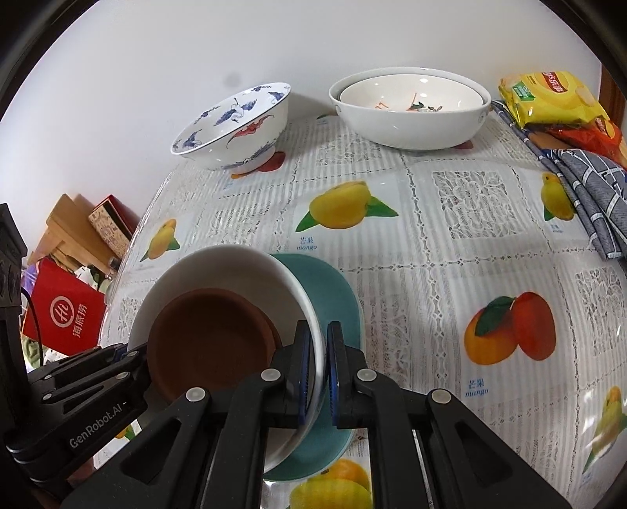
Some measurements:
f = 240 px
[request] Please tell me whether the spot at 417,419 or the teal plate near 336,297 is farther from the camera. Answer in a sentence.
[reply] When the spot at 417,419 and the teal plate near 336,297 are compared by camera distance, the farther is the teal plate near 336,297.
[request] Find the depth of the spot at 335,385. Report lengths in inches. Answer in a sentence.
[reply] The spot at 335,385 sits 3.0 in from the camera.
[request] Quick one: the spot at 365,271 nearer the lens than the spot at 288,186? Answer yes or no.
[reply] Yes
[request] In this picture, how far from the camera is the spot at 136,393? Report lengths in inches. Answer in a sentence.
[reply] From the lens, the spot at 136,393 is about 3.0 in away.
[request] Need depth of the spot at 237,307 from the camera. Report lengths in inches. Answer in a sentence.
[reply] Relative to the camera, the spot at 237,307 sits at a depth of 4.6 in.
